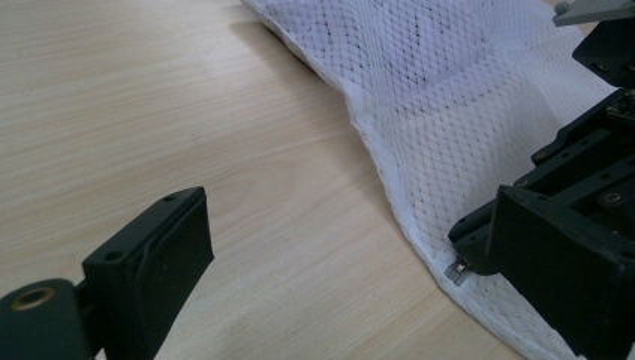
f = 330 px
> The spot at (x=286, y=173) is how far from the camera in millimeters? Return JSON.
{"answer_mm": 200}
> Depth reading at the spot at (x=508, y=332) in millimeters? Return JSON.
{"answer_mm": 163}
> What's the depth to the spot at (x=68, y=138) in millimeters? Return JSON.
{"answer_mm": 189}
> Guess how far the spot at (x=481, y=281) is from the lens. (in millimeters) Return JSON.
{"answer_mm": 177}
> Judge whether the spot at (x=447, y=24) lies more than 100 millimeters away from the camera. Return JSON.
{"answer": true}
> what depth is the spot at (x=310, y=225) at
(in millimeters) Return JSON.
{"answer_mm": 183}
